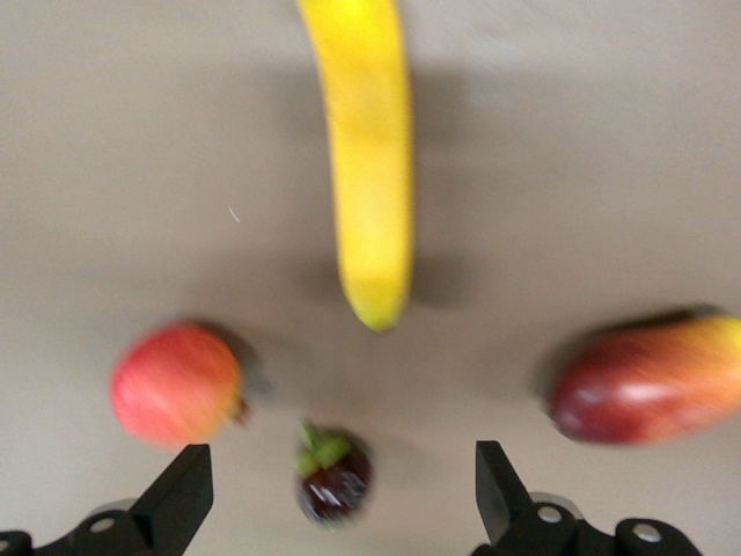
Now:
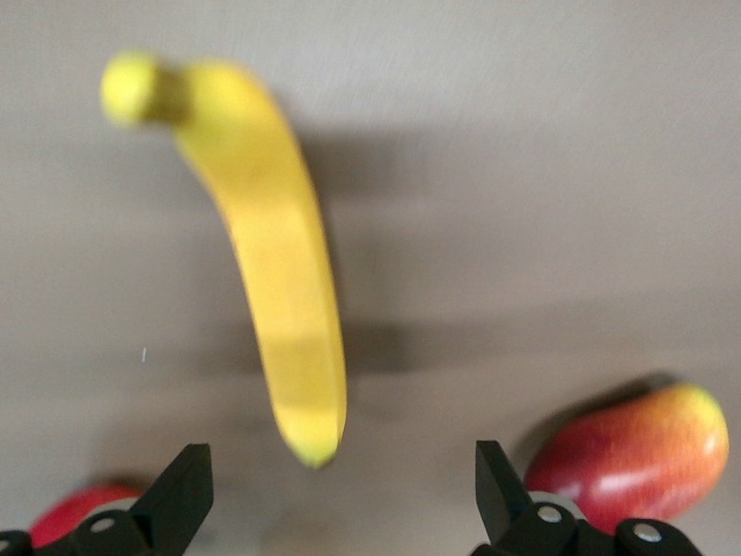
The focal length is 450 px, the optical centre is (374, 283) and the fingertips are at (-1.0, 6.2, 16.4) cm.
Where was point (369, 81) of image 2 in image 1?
out of view
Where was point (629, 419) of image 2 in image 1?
[667, 340]
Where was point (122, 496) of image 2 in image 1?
[205, 338]
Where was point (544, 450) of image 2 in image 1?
[581, 358]
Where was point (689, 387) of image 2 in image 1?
[729, 319]
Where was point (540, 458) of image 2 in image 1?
[575, 364]
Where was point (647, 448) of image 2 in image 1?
[679, 366]
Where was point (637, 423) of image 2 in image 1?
[674, 343]
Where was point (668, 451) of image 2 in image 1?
[699, 371]
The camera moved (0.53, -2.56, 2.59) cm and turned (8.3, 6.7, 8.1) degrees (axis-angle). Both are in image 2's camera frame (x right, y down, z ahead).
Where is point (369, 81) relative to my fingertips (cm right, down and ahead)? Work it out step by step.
Same point in image 1: out of view, so can't triangulate
Estimated depth ≈ 19.7 cm
Right of the camera = (x - centre x) * depth / focal length = (369 - 374) * 19.7 / 450 = -0.2 cm
Down from the camera = (y - centre y) * depth / focal length = (81 - 283) * 19.7 / 450 = -8.8 cm
From the fingertips = (right, down, depth) - fingertips = (-0.2, -8.8, 19.7) - (-1.0, 6.2, 16.4) = (0.8, -15.0, 3.3) cm
Between the fingers? no
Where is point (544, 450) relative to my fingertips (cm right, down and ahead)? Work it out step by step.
Same point in image 1: (581, 358)
Lens distortion: small
With the camera's turn undone = (581, 358) rotated by (-8.3, -6.7, -8.1) degrees = (538, 395)
Disparity in y = 395 - 450 = -55 px
Pixels from centre = 395 - 283 = 112 px
Depth = (focal length * move down - pixels from centre * move ahead) / disparity = (450 * (-2.56) - 112 * 2.59) / (-55) = (-1152 - 290.08) / (-55) = -1442.08 / (-55) = 26.2 cm
Right of the camera = (x - centre x) * depth / focal length = (544 - 374) * 26.2 / 450 = 9.9 cm
Down from the camera = (y - centre y) * depth / focal length = (450 - 283) * 26.2 / 450 = 9.7 cm
From the fingertips = (right, down, depth) - fingertips = (9.9, 9.7, 26.2) - (-1.0, 6.2, 16.4) = (10.9, 3.5, 9.8) cm
Between the fingers? no
